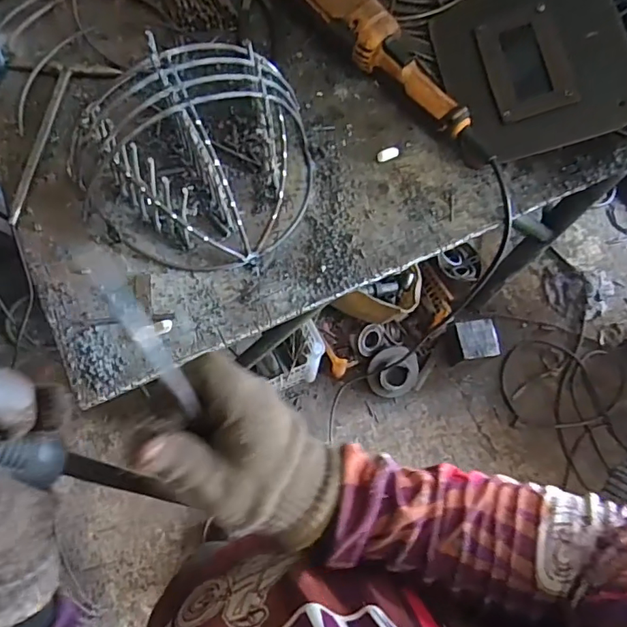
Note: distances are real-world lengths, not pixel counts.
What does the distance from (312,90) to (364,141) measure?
93 mm

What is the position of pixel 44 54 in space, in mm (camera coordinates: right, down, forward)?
(-316, -305, 592)

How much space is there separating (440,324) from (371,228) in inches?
34.50

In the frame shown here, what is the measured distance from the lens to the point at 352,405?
1.352m

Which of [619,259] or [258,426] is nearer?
[258,426]

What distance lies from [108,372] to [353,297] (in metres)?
0.841

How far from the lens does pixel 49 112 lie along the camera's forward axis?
1.866 feet

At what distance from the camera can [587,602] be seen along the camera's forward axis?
288 millimetres

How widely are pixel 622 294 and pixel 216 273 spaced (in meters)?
1.379

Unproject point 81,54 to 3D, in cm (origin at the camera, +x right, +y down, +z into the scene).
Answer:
(-27.5, -30.6, 59.9)

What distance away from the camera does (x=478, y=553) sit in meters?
0.319

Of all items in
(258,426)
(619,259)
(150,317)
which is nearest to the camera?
(258,426)

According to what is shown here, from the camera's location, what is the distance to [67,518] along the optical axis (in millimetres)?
1210

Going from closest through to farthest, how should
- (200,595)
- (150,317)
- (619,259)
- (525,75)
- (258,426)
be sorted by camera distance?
(258,426)
(200,595)
(150,317)
(525,75)
(619,259)

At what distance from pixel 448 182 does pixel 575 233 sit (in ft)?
3.869

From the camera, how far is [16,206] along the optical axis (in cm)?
51.0

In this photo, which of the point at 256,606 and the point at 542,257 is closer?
the point at 256,606

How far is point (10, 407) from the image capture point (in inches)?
8.14

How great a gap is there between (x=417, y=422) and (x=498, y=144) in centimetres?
91.4

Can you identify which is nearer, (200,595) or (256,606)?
(256,606)

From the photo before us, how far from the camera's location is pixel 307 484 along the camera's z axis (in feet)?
1.030

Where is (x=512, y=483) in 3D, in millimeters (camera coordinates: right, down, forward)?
(133, 115, 355)

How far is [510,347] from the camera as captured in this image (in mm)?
1409
